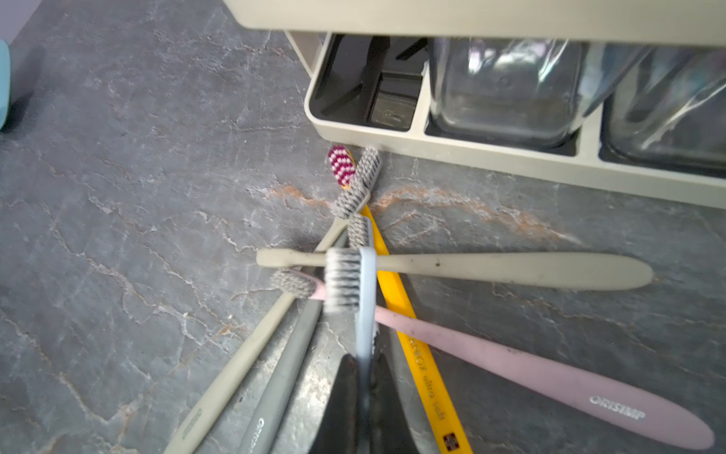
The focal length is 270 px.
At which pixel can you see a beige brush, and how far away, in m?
[493,269], 0.128 m

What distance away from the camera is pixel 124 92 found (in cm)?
24.0

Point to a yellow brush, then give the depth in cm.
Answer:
[415,351], 13.2 cm

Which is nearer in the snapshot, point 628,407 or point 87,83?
point 628,407

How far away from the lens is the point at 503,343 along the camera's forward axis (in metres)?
0.131

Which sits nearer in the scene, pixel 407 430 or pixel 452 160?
pixel 407 430

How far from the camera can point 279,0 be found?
83 millimetres

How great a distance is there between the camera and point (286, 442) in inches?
5.66

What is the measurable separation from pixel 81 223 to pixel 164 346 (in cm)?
13.3

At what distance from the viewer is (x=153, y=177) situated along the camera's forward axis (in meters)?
0.208

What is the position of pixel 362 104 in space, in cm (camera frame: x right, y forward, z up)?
(0.0, 15.9, 6.8)

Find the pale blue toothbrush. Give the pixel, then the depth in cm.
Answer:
(366,318), 8.5 cm

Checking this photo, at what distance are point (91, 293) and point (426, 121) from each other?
261mm

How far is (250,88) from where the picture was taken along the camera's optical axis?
0.668ft

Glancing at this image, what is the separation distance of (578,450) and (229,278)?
0.632 feet

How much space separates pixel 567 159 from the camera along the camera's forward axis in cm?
12.5

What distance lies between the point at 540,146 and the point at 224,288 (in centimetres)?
19.3

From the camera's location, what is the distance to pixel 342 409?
0.239ft

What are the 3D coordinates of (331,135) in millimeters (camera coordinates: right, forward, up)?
(-20, 168, 53)

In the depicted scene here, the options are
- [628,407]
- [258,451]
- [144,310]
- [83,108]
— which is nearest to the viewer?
[628,407]
